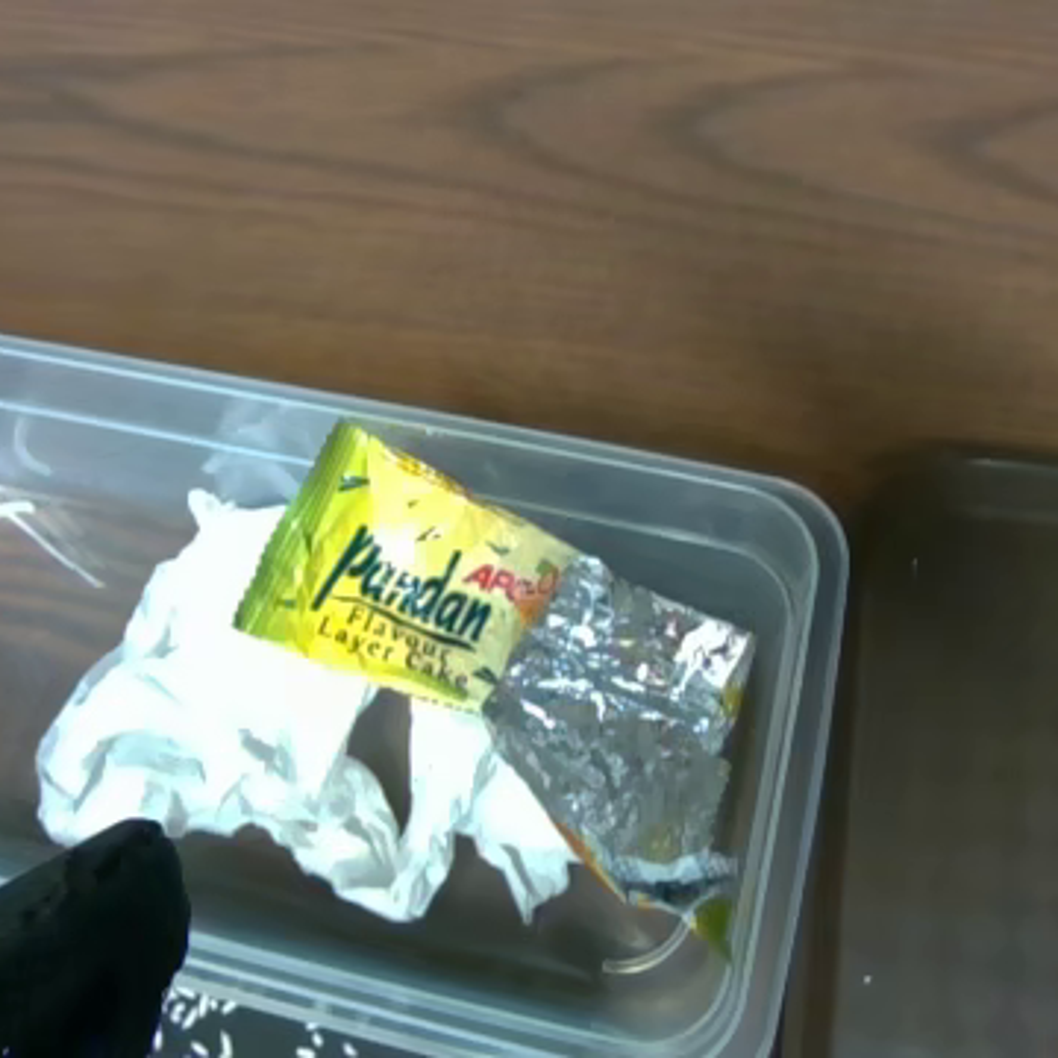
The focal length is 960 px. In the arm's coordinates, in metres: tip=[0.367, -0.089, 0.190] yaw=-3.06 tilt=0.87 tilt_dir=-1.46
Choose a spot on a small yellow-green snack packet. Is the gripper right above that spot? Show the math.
Small yellow-green snack packet: pixel (401, 586)
Going straight down, the gripper lands at: (640, 922)
Error right in the image: about -0.059 m
Error up in the image: about 0.076 m
Image right, in the arm's axes = (cos(yaw), sin(yaw)) = (cos(-3.06), sin(-3.06)) = (-0.997, -0.082)
Image up, in the arm's axes = (-sin(yaw), cos(yaw)) = (0.082, -0.997)
Move = error right * image right + error up * image up = -0.059 * (-0.997, -0.082) + 0.076 * (0.082, -0.997) = (0.065, -0.071) m
Target = tip + move = (0.367, -0.089) + (0.065, -0.071) = (0.432, -0.160) m
Length of the move = sqrt(0.065^2 + (-0.071)^2) = 0.096 m
Lined up (within 0.02 m)? 0.096 >= 0.02, so no
